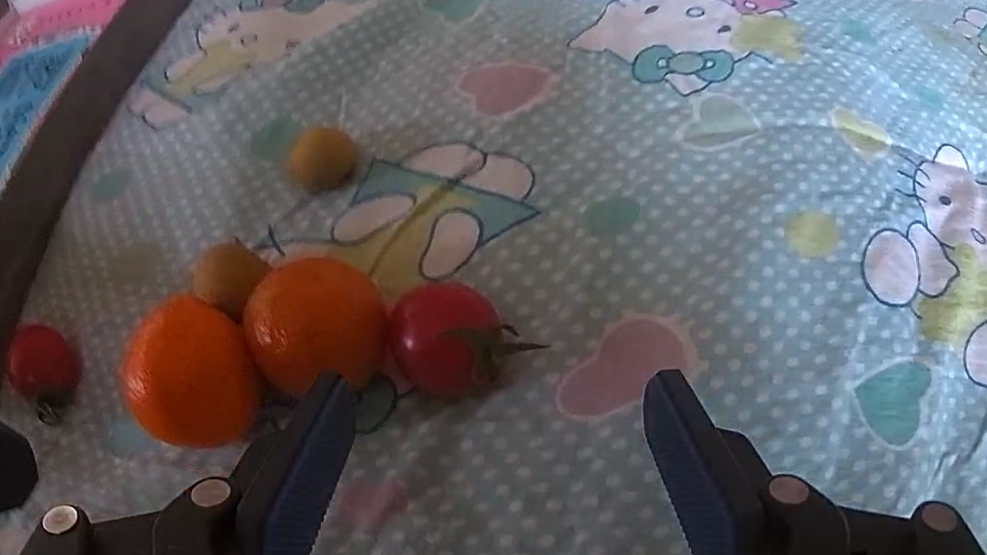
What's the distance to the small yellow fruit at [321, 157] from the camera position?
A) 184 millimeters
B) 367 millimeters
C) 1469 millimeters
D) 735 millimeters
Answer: A
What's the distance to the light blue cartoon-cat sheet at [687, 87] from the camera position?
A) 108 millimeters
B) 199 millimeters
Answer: B
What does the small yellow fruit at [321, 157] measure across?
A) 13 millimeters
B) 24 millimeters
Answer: B
